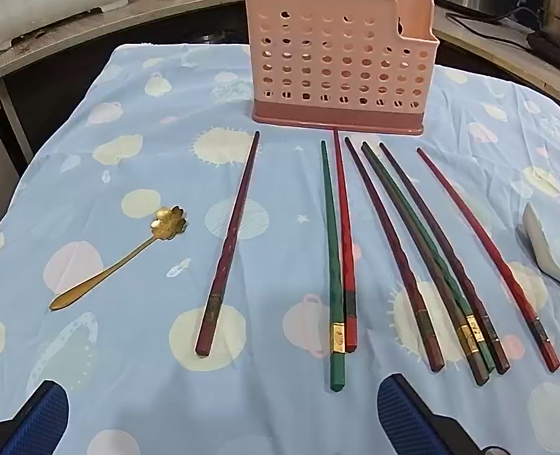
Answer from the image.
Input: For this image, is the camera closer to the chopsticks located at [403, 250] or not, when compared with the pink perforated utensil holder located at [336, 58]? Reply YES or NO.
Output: YES.
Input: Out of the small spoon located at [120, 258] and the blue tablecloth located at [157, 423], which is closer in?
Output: The blue tablecloth.
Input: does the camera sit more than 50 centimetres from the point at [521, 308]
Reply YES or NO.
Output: NO.
